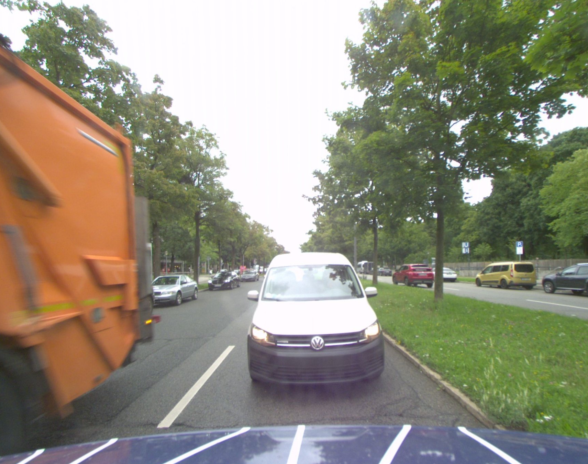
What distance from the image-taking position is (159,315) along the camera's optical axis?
38.3 feet

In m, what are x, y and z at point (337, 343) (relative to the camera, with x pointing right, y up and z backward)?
(0.50, -1.29, -3.45)

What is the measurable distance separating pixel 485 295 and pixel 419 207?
9601mm

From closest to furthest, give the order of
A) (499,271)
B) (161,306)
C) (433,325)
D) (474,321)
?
(433,325) → (474,321) → (161,306) → (499,271)

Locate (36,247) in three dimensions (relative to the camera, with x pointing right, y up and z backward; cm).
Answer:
(-204, -14, -254)

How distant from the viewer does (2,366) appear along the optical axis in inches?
80.6

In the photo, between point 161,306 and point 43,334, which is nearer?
point 43,334

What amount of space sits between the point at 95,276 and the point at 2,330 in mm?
1182

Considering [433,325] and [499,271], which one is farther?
[499,271]

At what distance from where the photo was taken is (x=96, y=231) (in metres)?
3.33

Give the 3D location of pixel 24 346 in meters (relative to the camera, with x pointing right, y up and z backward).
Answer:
(-1.87, -0.80, -2.14)

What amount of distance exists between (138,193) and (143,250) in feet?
48.4

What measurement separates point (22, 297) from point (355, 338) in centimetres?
305

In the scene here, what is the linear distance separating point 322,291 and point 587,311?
1065 cm

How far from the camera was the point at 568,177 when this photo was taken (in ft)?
104

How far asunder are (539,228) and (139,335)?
63.6m

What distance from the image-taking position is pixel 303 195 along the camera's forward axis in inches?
701

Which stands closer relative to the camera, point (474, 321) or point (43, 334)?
point (43, 334)

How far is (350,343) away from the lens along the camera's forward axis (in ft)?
11.4

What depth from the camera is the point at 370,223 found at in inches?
674

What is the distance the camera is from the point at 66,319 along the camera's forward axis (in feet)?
9.04

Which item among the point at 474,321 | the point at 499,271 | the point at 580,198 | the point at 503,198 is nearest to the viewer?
the point at 474,321

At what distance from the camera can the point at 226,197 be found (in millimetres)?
25647
